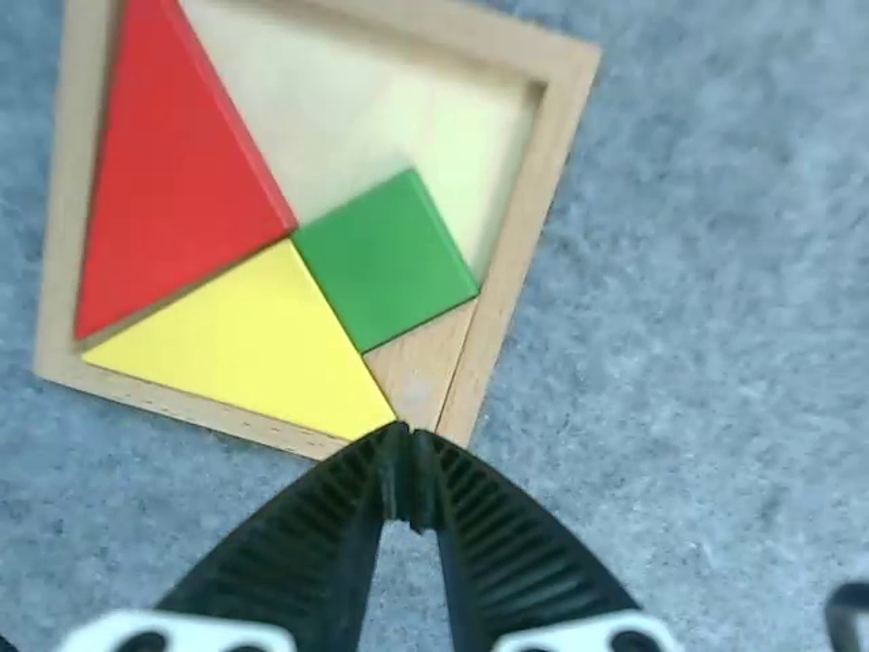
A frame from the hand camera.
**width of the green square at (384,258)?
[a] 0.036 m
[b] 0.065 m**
[a] 0.036 m

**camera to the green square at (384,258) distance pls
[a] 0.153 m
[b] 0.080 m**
[a] 0.153 m

